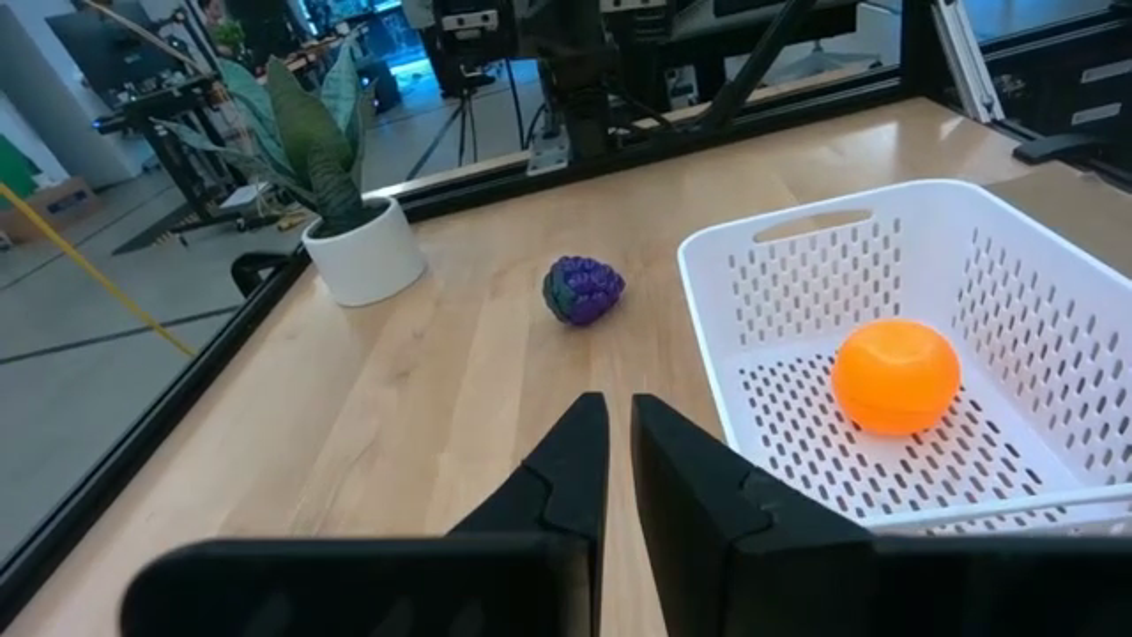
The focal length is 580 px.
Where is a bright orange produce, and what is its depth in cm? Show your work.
Position in the image: (897, 361)
Endpoints: (895, 319), (895, 434)
Span in the image = 434 - 319 = 115 px
Actual span ≈ 5.4 cm
Distance from the camera = focal length × actual span / span in the image = 580 × 5.4 / 115 = 27.2 cm
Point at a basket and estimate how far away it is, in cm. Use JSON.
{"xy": [917, 250], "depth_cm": 30.8}
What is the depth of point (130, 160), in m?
4.703
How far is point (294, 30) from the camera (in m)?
4.309
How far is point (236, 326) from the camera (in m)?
0.561
